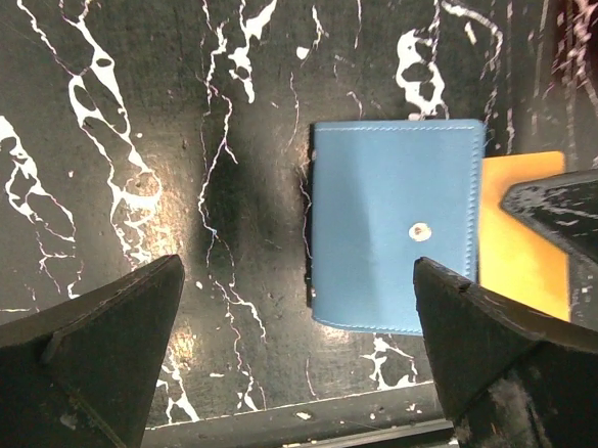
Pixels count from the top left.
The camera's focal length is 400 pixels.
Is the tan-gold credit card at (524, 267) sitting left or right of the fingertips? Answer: Right
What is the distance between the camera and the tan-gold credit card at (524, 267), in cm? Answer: 17.1 cm
